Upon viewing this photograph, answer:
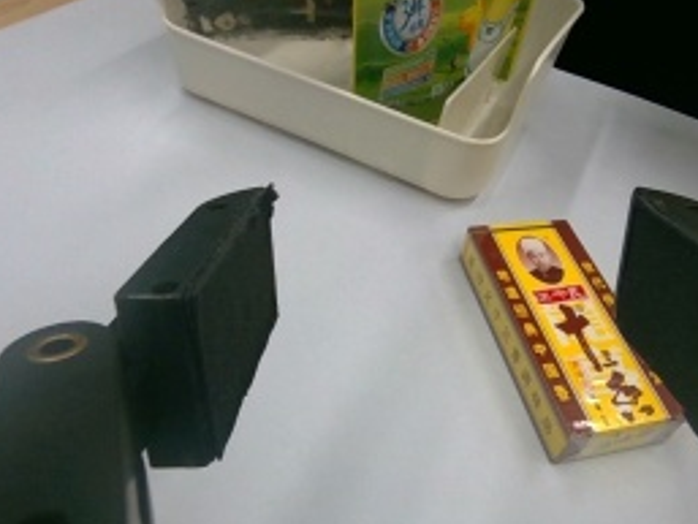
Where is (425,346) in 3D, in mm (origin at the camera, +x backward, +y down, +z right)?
(-272, 39, 36)

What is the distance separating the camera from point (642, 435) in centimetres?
23.3

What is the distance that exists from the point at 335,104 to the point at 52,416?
0.283 metres

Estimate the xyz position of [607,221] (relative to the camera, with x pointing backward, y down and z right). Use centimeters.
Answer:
(-35.1, -2.5, 16.0)

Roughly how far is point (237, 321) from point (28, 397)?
0.099ft

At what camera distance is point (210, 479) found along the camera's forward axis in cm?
22.1

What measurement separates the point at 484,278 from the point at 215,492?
15.1 centimetres

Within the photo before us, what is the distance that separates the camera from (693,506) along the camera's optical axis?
0.227 m

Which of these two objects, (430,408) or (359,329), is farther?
(359,329)

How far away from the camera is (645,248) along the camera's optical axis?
9.3 cm

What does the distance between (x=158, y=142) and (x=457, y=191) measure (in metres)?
0.177

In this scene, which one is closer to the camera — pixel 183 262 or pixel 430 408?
pixel 183 262

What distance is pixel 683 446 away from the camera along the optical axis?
0.246 meters

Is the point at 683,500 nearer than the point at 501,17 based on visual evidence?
Yes

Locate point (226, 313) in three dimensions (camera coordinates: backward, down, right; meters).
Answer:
(-0.088, 0.007, -0.017)

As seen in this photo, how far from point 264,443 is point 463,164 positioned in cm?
17.8

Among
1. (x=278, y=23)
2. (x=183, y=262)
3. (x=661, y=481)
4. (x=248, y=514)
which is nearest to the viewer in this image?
(x=183, y=262)

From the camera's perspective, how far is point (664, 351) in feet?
0.293

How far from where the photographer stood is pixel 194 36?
1.137 ft

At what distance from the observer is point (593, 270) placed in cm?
28.4

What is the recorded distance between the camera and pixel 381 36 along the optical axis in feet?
0.995

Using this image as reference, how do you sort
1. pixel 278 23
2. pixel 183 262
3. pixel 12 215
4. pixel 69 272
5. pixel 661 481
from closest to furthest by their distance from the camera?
pixel 183 262
pixel 661 481
pixel 69 272
pixel 12 215
pixel 278 23

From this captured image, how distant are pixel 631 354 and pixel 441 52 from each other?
0.195 meters
